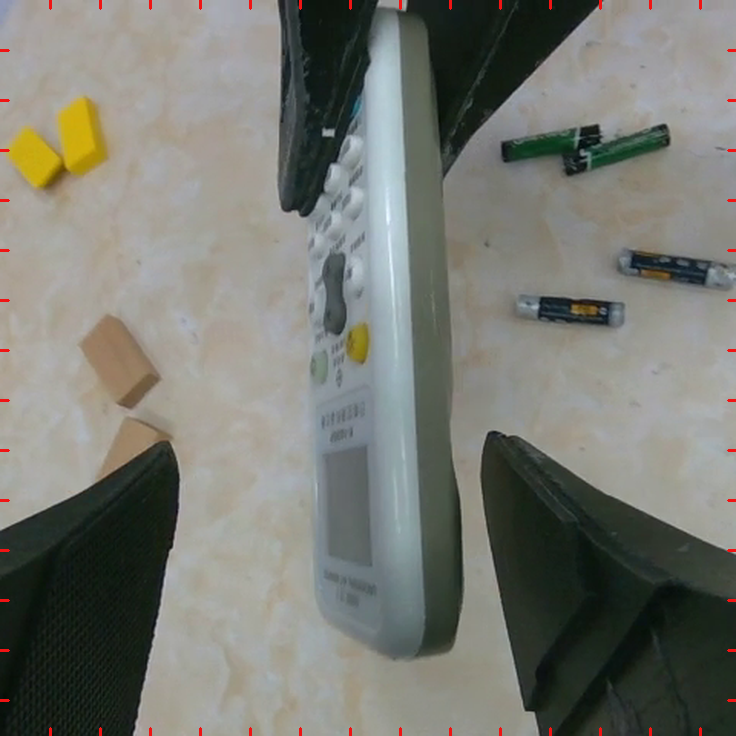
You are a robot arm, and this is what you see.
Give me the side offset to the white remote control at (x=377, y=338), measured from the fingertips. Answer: right: 0.7 centimetres
